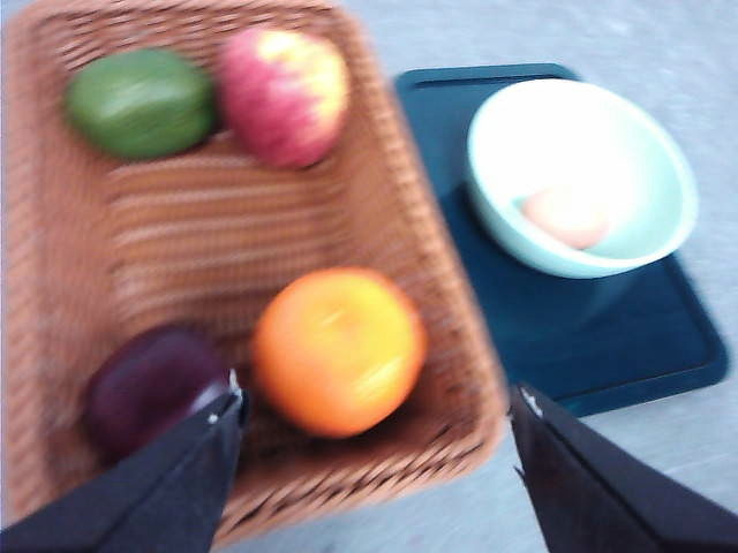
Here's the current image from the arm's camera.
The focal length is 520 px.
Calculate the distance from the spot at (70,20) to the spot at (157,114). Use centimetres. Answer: ~8.0 cm
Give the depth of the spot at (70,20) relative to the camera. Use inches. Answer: ~11.5 in
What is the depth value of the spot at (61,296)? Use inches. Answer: ~9.2 in
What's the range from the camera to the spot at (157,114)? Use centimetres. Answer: ~28.1 cm
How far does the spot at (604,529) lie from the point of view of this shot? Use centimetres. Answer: ~8.5 cm
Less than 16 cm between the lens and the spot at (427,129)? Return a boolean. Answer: false
